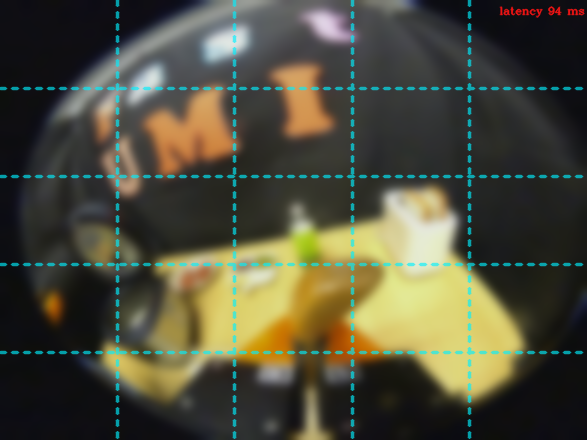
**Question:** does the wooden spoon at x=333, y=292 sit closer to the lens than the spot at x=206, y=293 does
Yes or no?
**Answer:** Yes

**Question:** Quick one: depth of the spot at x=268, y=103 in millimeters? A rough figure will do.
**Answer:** 507 mm

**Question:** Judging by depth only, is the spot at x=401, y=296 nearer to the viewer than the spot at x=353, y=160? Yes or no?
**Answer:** Yes

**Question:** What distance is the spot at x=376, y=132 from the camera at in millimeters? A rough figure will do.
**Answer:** 537 mm

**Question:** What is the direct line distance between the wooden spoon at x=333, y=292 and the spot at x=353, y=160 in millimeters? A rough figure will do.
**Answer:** 605 mm

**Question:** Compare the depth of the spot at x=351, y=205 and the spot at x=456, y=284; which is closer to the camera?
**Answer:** The spot at x=456, y=284

